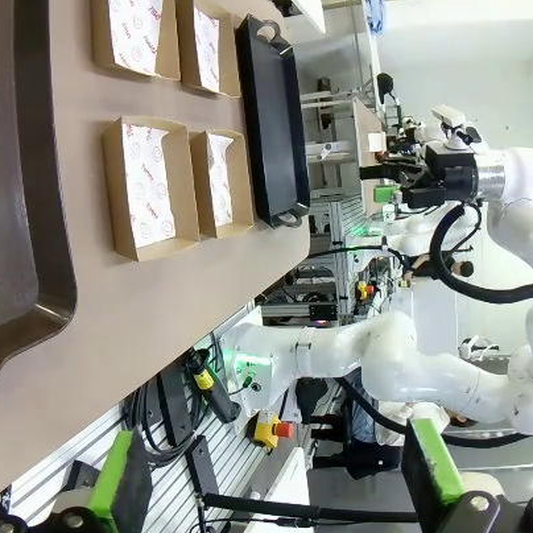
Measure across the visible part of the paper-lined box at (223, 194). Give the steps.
Real size ≈ 15.7 cm
Endpoints: (216, 131), (228, 236)
Apparent size = √((228 - 216)² + (236 - 131)²) = 106 px
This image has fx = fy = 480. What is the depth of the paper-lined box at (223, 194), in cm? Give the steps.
Distance from the camera = focal length × real size / apparent size = 480 × 15.7 / 106 = 71.1 cm
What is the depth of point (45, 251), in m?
0.351
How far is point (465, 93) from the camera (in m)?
4.381
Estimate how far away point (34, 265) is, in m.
0.351
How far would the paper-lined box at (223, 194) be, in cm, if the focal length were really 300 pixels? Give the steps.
Distance from the camera = focal length × real size / apparent size = 300 × 15.7 / 106 = 44.4 cm
